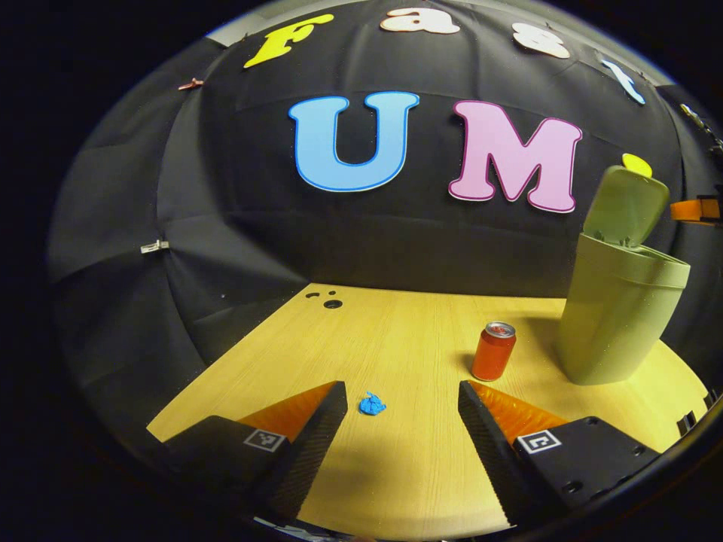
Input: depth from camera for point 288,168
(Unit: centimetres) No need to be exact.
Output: 60 cm
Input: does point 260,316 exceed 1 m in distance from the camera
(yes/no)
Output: no
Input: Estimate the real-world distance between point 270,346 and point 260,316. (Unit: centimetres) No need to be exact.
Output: 37 cm
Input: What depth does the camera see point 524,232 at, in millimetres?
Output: 520 mm
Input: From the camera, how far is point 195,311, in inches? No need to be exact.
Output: 26 in
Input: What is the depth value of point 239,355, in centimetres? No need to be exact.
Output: 43 cm
